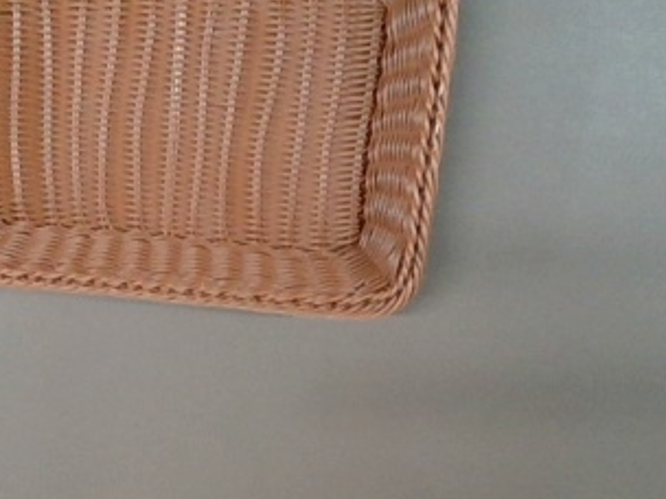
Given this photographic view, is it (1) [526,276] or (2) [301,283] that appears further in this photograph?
(1) [526,276]

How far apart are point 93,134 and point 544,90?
1.021ft

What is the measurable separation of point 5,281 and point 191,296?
12.5 centimetres

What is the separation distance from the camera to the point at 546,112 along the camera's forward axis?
621mm

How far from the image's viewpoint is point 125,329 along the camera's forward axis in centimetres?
61.3

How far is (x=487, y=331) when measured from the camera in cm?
63.8

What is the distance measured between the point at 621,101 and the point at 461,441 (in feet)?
0.862

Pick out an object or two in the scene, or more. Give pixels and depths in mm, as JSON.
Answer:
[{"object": "brown basket", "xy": [167, 106], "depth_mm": 595}]

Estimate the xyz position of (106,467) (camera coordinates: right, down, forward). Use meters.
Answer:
(-0.174, 0.167, 0.624)

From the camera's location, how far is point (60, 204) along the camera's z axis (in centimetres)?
59.6

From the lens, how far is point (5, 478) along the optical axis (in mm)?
619

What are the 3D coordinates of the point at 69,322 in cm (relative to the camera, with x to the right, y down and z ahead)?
(-19.5, 5.3, 60.9)

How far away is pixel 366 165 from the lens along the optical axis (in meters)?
0.613

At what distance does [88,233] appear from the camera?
1.959 ft

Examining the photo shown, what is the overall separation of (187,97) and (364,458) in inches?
11.63

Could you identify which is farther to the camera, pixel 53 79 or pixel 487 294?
pixel 487 294

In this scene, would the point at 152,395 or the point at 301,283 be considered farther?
the point at 152,395

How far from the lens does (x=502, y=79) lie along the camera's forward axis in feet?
2.021
